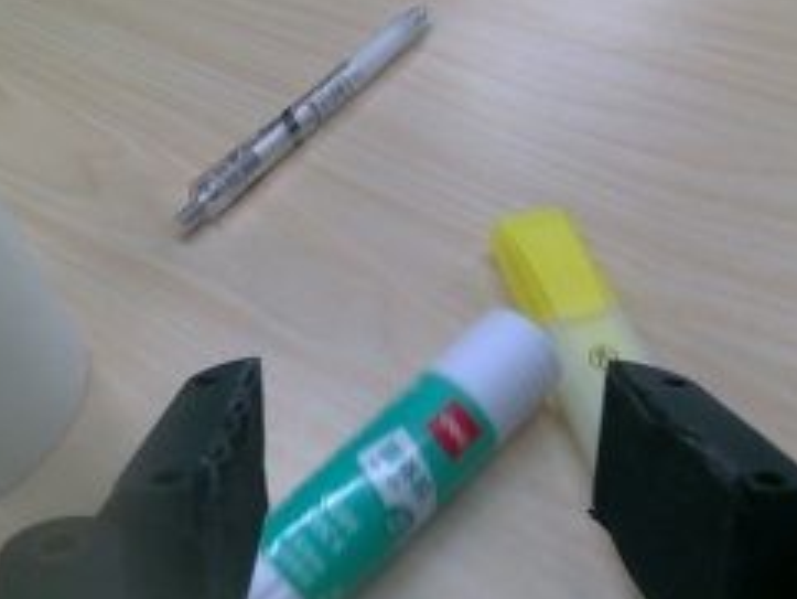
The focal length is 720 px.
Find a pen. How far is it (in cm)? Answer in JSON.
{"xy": [246, 163], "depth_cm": 24.6}
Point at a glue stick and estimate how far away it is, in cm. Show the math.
Position in the image: (338, 527)
Edge pixels: (346, 447), (423, 524)
Apparent size = √((423 - 346)² + (524 - 447)²) = 109 px
Real size ≈ 2.4 cm
Distance from the camera = focal length · real size / apparent size = 720 · 2.4 / 109 = 15.9 cm
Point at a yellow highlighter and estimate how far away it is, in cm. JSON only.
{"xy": [557, 286], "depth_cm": 19.2}
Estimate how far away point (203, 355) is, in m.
0.210
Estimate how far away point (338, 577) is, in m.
0.147
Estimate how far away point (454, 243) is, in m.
0.226
